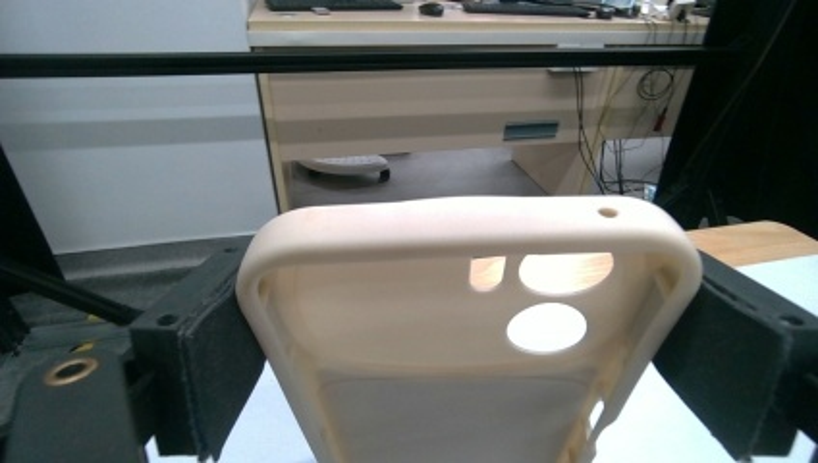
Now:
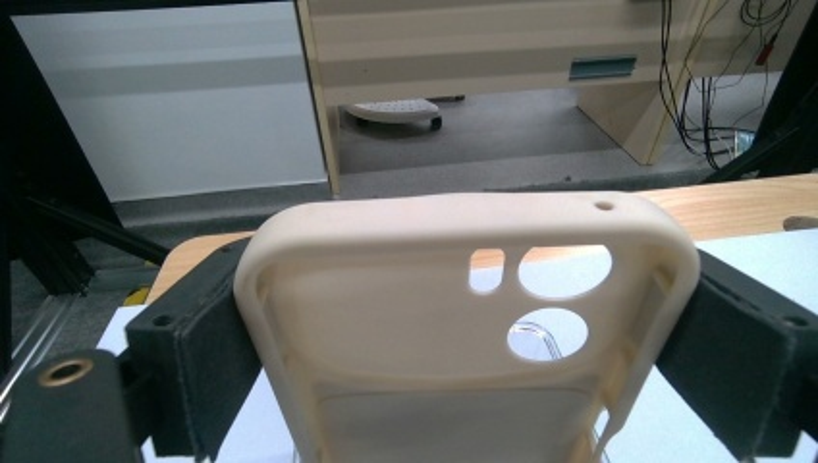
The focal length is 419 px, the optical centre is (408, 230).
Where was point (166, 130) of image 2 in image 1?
[120, 182]
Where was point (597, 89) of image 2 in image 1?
[528, 146]
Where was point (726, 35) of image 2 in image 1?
[629, 106]
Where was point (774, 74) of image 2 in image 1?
[666, 139]
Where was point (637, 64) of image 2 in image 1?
[560, 128]
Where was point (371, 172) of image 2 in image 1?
hidden
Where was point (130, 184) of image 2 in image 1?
[75, 236]
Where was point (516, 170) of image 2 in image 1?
hidden
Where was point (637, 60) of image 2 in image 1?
[559, 125]
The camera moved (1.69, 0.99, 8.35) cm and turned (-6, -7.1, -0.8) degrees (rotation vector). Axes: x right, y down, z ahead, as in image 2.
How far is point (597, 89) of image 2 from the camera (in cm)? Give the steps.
Same point in image 1: (528, 146)
Lens distortion: small
Corrected for the turn = (528, 146) rotated by (6, 7.1, 0.8) degrees = (592, 96)
Shift in y = 96 - 89 = 7 px, too small to triangulate
Estimated depth ~ 180.8 cm
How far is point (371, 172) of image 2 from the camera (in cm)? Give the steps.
Same point in image 1: hidden, so can't triangulate
Estimated depth ~ 158.3 cm
